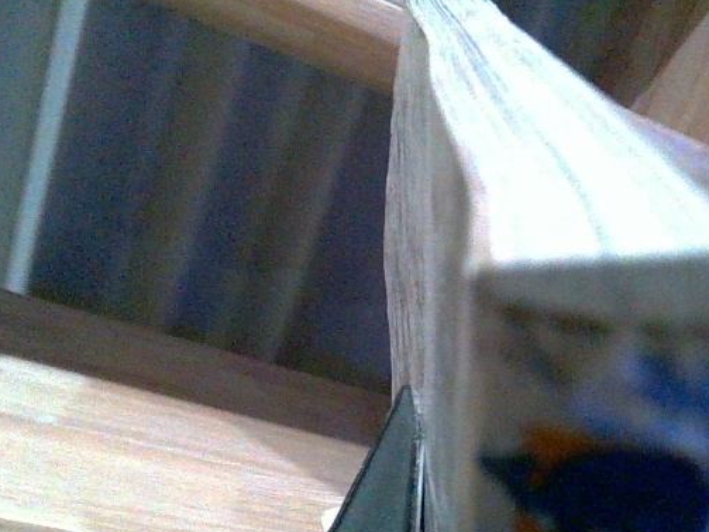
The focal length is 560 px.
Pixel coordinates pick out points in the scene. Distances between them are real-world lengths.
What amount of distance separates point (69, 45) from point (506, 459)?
723mm

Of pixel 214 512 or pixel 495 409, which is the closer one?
pixel 495 409

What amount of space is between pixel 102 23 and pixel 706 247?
71.2 cm

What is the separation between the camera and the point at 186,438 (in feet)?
1.53

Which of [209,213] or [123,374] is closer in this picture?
[123,374]

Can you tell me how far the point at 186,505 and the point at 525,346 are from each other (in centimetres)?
38.1

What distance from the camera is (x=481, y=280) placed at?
7.3 centimetres

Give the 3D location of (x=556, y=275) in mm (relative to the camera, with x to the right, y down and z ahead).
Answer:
(26, 1, 70)

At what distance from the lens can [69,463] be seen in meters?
0.39

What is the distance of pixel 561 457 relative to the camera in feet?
0.21

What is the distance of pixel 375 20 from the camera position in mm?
302

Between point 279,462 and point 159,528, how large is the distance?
0.13 m

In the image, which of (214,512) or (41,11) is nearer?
(214,512)

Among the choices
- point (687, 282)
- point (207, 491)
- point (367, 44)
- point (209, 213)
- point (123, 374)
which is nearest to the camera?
point (687, 282)

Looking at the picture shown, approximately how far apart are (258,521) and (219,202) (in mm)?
412

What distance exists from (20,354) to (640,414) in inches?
21.74

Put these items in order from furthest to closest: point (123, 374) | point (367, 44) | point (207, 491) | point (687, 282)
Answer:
point (123, 374) → point (207, 491) → point (367, 44) → point (687, 282)

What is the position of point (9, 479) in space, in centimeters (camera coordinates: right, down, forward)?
(-21.8, 13.5, 36.2)

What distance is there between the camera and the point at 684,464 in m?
0.06

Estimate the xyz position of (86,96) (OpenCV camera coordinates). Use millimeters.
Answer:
(-304, -192, 665)

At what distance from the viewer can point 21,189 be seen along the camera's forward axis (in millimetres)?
687

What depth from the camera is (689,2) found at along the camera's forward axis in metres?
0.47

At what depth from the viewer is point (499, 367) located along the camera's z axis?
7.1 cm
